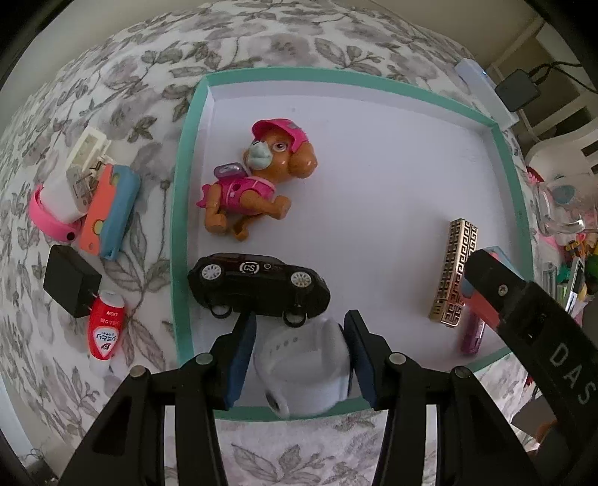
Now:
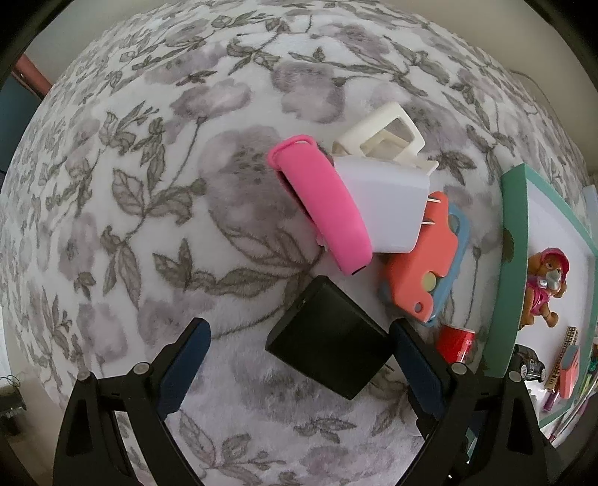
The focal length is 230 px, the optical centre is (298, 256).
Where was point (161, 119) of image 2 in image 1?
[30, 190]
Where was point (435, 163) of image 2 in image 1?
[95, 150]
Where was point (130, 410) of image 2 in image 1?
on the gripper
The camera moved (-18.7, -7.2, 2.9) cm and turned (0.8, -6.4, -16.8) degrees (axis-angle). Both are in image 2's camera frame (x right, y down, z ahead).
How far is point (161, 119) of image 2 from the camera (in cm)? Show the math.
In image 1: (30, 190)
Lens distortion: too large to triangulate
Estimated depth: about 13.5 cm
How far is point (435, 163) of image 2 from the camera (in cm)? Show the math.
In image 1: (95, 150)
Lens distortion: too large to triangulate
Estimated depth: about 9.9 cm
